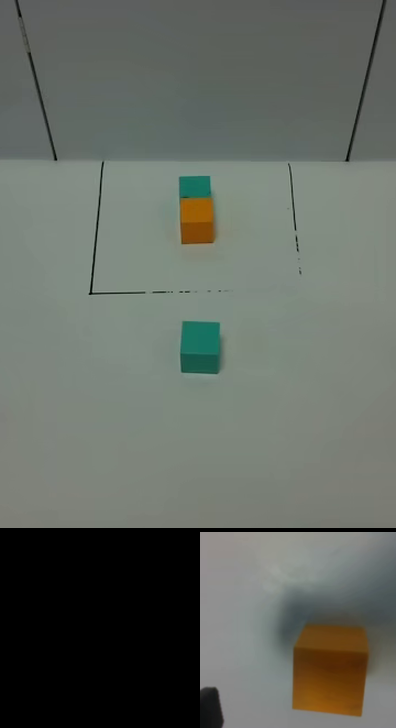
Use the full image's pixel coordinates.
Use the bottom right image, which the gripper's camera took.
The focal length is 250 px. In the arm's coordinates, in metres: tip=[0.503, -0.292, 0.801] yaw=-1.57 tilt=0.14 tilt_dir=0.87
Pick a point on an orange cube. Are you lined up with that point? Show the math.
Orange cube: pixel (330, 670)
Going straight down, the gripper lands at: (325, 678)
Error right in the picture ≈ 0.003 m
Error up in the picture ≈ 0.005 m
Picture right, in the arm's axes = (cos(yaw), sin(yaw)) = (cos(-1.57), sin(-1.57)) = (0.001, -1.000)
Picture up, in the arm's axes = (-sin(yaw), cos(yaw)) = (1.000, 0.001)
Move = error right × picture right + error up × picture up = 0.003 × (0.001, -1.000) + 0.005 × (1.000, 0.001) = (0.005, -0.003) m
Target = tip + move = (0.503, -0.292) + (0.005, -0.003) = (0.508, -0.295) m
Distance to move = √(0.005² + (-0.003)²) = 0.006 m
Lined up (within 0.02 m)? 0.006 < 0.02, so yes
